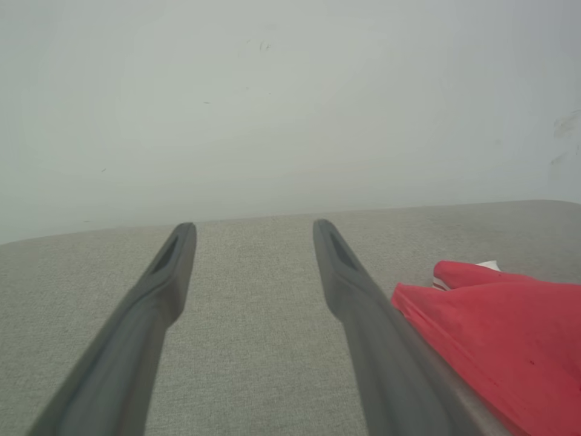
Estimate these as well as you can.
Which of these two is further from the camera: the point at (20, 118), the point at (496, 340)? -> The point at (20, 118).
From this vantage point, how far off is the point at (577, 66) (inches)? No need to be exact. -> 26 inches.
Find the distance between the point at (414, 80) and the point at (204, 151). Use inches. No need to be exact. -> 17 inches.
I'm checking: the point at (204, 151) further than 40 inches from the camera? -> No.
Estimate depth: the point at (414, 80). Use inches. No need to be exact. -> 23 inches.
10 inches: is the point at (106, 184) farther than that from the camera? -> Yes.
